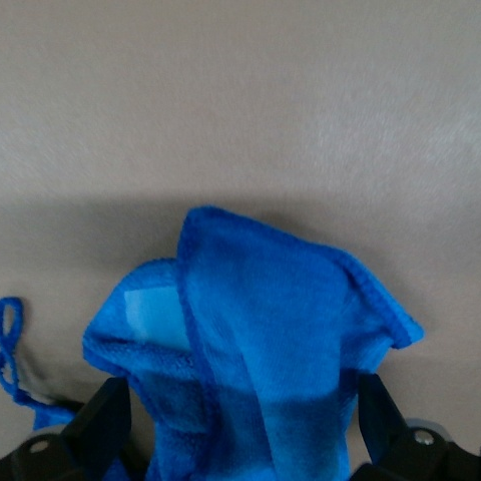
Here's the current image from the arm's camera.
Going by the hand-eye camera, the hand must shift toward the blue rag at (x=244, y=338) up.
